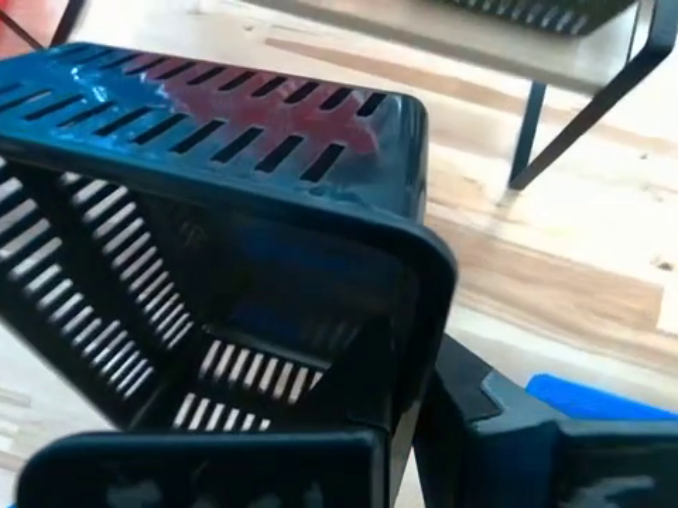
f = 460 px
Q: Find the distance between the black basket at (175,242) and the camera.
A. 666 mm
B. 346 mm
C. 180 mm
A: C.
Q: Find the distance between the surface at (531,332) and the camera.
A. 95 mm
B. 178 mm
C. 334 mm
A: C.
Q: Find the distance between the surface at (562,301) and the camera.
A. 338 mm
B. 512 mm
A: A.
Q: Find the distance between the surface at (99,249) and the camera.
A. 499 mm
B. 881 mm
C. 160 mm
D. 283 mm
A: C.
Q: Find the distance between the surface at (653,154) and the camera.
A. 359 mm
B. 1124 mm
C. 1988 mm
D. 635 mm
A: A.
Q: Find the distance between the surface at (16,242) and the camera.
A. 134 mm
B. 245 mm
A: A.
